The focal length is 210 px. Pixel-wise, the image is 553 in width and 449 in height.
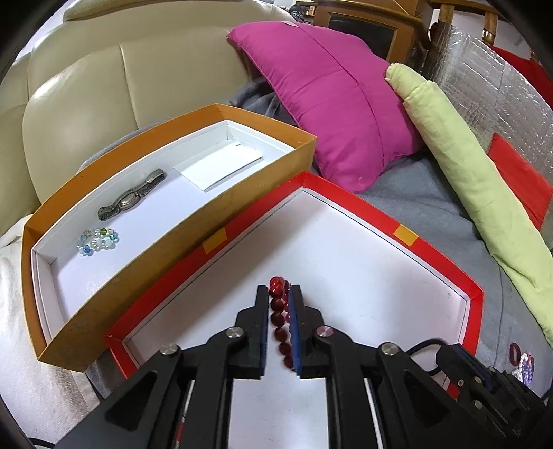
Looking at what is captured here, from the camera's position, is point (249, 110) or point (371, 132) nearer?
point (371, 132)

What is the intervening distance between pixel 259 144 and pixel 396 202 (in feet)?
0.664

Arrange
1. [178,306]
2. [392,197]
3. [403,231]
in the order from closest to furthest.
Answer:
1. [178,306]
2. [403,231]
3. [392,197]

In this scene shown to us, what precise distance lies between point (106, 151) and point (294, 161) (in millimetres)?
255

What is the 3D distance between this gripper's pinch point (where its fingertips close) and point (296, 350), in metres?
0.060

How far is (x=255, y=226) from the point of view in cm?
21.4

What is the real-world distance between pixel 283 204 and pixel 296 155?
57 mm

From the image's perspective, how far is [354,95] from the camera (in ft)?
0.821

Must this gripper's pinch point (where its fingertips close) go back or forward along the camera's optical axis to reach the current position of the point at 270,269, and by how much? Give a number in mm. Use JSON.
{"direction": "forward", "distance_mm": 57}

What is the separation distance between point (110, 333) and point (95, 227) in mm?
144

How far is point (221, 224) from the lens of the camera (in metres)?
0.179

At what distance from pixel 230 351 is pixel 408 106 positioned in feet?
1.327

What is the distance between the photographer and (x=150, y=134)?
0.236 metres

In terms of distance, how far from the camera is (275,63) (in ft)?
0.817

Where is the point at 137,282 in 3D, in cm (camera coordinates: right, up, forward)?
(-10.1, -3.3, 12.9)

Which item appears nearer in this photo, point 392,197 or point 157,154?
point 157,154

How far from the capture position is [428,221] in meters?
0.257

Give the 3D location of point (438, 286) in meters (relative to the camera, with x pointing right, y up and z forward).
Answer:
(0.183, -0.055, 0.183)

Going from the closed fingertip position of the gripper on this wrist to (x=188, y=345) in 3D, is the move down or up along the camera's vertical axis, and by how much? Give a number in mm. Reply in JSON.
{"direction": "down", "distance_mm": 49}

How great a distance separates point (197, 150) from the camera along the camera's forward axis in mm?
275

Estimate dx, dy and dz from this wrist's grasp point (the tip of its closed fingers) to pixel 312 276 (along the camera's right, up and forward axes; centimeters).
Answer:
(3.3, 0.0, 5.5)

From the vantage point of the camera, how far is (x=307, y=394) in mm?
123

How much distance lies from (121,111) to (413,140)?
0.504 meters

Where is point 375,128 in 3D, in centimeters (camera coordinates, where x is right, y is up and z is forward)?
(15.0, 16.5, 26.6)

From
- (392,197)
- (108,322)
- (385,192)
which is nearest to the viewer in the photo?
(108,322)

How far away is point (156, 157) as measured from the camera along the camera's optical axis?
0.230 metres
